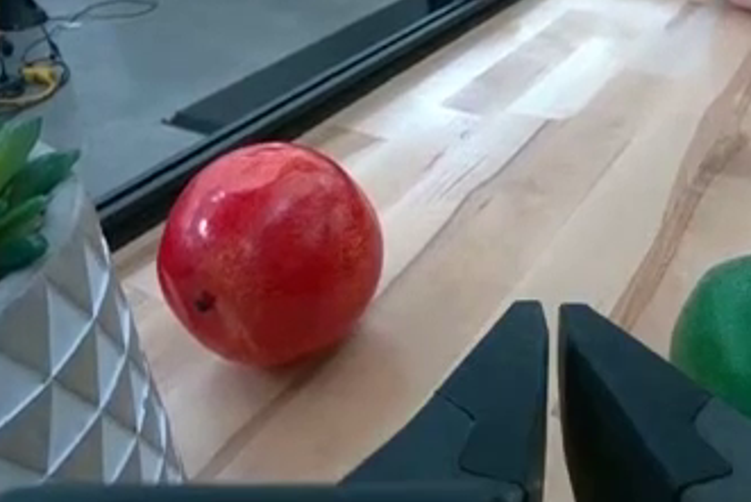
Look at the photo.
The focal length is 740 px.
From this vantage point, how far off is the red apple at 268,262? 249 mm.
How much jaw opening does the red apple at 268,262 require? 79 mm.
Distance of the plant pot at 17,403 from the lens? 155 mm.
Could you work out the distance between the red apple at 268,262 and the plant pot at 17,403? 101 mm.
